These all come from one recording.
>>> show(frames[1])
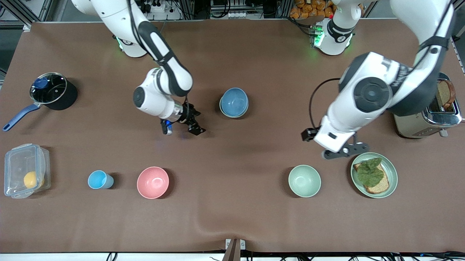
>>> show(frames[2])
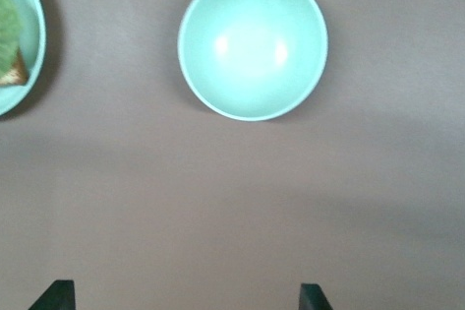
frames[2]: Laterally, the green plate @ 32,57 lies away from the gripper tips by 18 centimeters to the left.
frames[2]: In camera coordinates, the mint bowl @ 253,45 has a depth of 39 centimeters.
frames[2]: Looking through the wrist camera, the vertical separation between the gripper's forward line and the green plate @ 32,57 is 15 centimeters up.
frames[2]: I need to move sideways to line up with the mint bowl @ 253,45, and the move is 5 centimeters to the right.
